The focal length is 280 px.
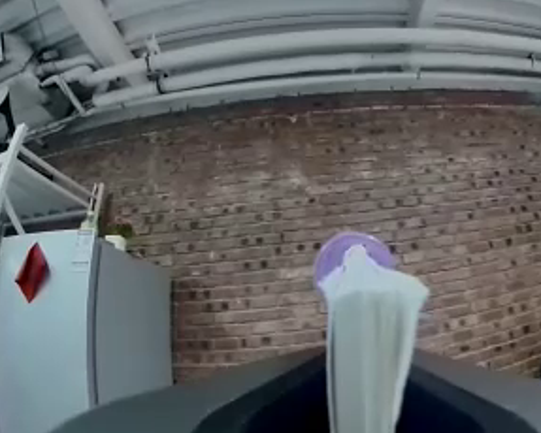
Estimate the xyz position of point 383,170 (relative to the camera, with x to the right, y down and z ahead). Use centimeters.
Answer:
(59.8, -25.2, 143.1)

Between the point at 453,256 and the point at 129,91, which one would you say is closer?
the point at 453,256

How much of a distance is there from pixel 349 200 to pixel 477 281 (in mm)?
781

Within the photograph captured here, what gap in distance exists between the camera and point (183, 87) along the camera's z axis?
1.597 meters

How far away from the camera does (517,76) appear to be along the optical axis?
131.4 cm

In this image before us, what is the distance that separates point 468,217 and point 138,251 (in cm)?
176.3

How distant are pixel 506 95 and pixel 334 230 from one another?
1.628 meters

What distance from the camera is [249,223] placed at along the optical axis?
58.19 inches

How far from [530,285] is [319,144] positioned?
4.624 ft

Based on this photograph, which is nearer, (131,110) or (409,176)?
(409,176)

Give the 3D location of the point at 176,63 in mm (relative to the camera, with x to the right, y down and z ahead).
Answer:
(-532, -790, 1441)

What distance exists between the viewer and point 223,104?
5.909 ft

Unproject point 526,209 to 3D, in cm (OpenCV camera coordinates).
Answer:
(141.6, -2.7, 116.8)

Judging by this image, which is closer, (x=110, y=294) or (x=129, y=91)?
(x=110, y=294)

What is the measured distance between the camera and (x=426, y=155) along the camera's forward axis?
55.49 inches

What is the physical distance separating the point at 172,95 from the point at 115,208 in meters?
0.721

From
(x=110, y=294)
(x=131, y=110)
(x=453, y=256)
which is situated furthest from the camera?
(x=131, y=110)

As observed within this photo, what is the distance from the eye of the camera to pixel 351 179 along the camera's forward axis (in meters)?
1.449

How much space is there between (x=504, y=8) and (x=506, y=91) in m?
0.605

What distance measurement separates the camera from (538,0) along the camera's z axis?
1043 millimetres

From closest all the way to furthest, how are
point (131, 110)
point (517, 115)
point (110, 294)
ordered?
point (110, 294)
point (517, 115)
point (131, 110)

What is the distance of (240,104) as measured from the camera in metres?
1.776

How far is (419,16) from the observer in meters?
1.268
